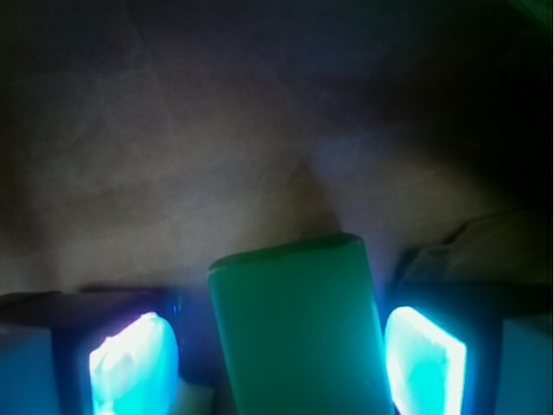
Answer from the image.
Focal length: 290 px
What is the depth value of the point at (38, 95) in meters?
The point at (38, 95) sits about 0.080 m away.

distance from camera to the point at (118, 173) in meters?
Its depth is about 0.080 m.

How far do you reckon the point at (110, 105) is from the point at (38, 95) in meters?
That's roughly 0.025 m.

